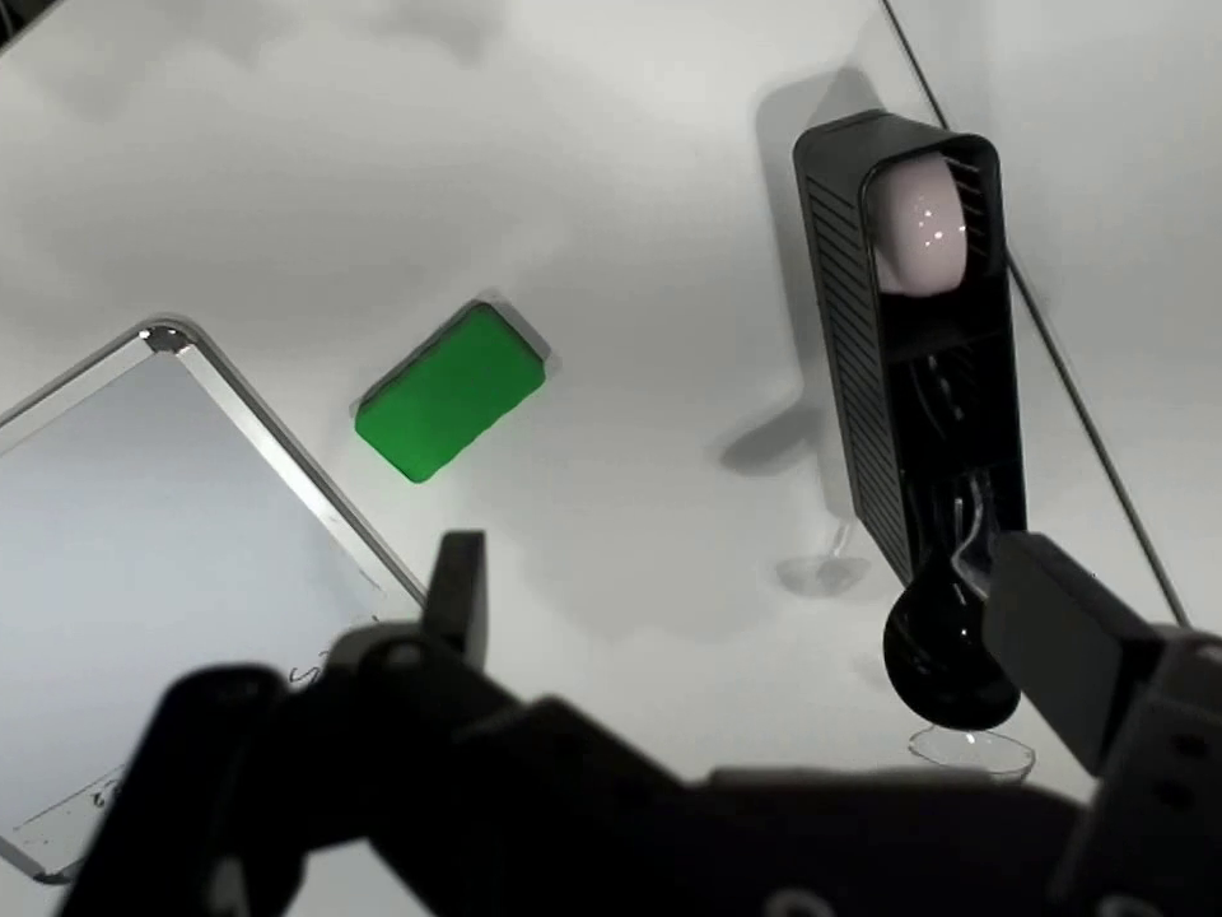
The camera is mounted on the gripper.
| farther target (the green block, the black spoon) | the green block |
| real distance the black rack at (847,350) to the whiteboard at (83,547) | 457 mm |
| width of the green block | 62 mm |
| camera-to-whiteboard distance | 560 mm |
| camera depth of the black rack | 502 mm |
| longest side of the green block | 114 mm |
